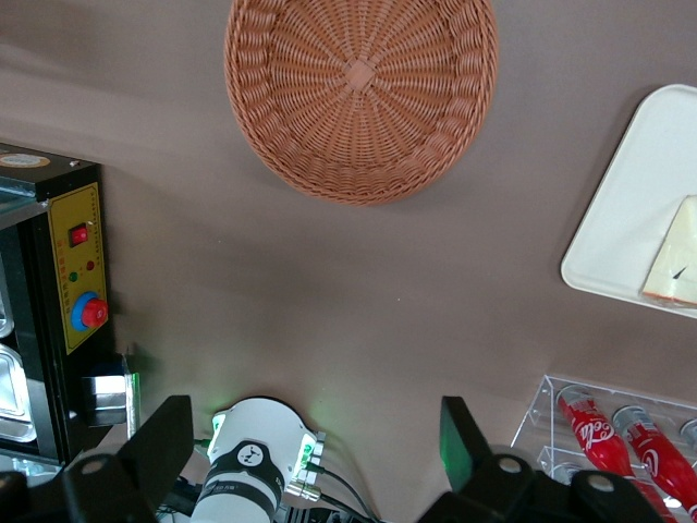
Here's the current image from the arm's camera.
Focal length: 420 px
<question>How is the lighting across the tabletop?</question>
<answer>The light is moderate and uneven, with soft shadows and a gentle sheen on the surface.</answer>
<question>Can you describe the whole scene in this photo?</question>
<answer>A grey-brown surface holds a round woven basket, a pale tray with a wedge-shaped item on it, and a clear container of red bottles. A black machine with a yellow control panel stands on the left. Black gripper parts and a white robot part with cables show along the bottom edge.</answer>
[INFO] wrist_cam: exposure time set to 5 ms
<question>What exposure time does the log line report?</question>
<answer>5 ms</answer>
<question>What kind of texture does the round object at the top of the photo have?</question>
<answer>A woven wicker texture</answer>
<question>Give an estimate of the distance between the black control box located at (65, 294) and the sandwich located at (675, 268). Use a full sentence.</question>
<answer>The Euclidean distance from the black control box located at (65, 294) to the sandwich located at (675, 268) measures 32.2 in.</answer>
<question>Camera-wise, point (582, 487) or the sandwich located at (675, 268), which is closer? Use a full sentence.</question>
<answer>Between point (582, 487) and the sandwich located at (675, 268), the one closer to the camera is point (582, 487).</answer>
<question>From this vantage point, how far off is the cream tray located at (626, 224)? Use a full sentence.</question>
<answer>The distance from the camera to the cream tray located at (626, 224) is 21.5 in.</answer>
